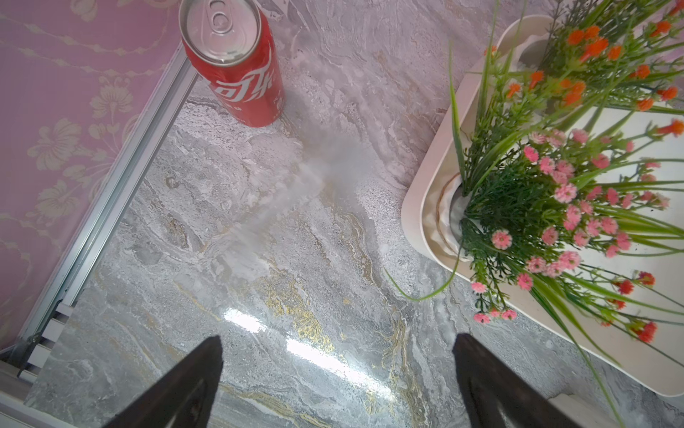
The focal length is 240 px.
Cam-frame fingertip up/down to face the red can at pixel <229, 43>:
up
forward end effector travel left to the pink plant at pixel <502, 239> (cm):
7
forward distance from the gripper tips along the approach axis to the red can at pixel <229, 43> (cm):
13
sideways alignment to the pink plant at pixel <502, 239> (cm; positive means left):
-11
end effector lateral offset to the red can at pixel <229, 43> (cm; count left as positive):
8
